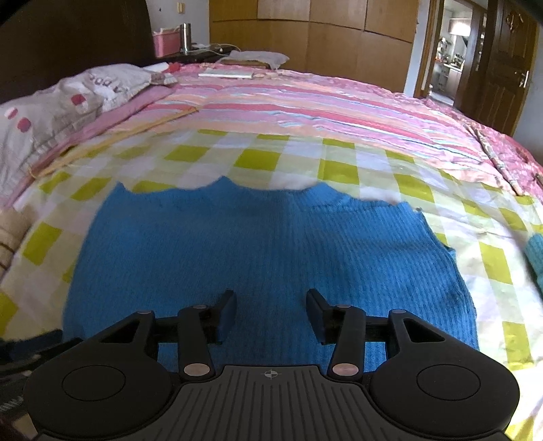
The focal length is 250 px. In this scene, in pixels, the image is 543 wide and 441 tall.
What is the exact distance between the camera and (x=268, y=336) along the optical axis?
15.3cm

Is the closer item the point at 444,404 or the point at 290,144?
the point at 444,404

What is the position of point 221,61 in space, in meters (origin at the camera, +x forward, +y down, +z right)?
(1.058, -0.884, -0.256)

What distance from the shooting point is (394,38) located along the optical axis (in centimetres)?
137.3

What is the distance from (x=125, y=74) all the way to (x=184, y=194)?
600mm

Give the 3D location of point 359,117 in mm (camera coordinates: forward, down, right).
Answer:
(538, -282, 210)

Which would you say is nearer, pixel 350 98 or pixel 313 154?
pixel 313 154

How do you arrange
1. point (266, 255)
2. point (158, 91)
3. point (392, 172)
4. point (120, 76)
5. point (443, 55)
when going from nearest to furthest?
point (266, 255) → point (392, 172) → point (120, 76) → point (158, 91) → point (443, 55)

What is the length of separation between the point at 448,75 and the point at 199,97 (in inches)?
228.38

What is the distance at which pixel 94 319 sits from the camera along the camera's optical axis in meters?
0.151

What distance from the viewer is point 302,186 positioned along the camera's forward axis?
30.5 cm

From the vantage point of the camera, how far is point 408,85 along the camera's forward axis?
1682 millimetres

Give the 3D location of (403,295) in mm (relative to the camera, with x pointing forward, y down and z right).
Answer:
(170, 46, 100)

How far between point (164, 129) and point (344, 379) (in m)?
0.540

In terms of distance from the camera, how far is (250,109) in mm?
540

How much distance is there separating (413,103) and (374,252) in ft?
2.842

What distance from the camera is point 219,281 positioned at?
18.3cm

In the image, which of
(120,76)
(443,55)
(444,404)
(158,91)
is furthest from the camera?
(443,55)

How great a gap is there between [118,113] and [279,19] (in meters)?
1.748

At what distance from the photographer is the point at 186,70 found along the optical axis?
90.3 centimetres

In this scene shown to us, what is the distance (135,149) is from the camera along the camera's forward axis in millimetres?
386

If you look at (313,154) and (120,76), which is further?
(120,76)

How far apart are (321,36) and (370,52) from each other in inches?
16.00
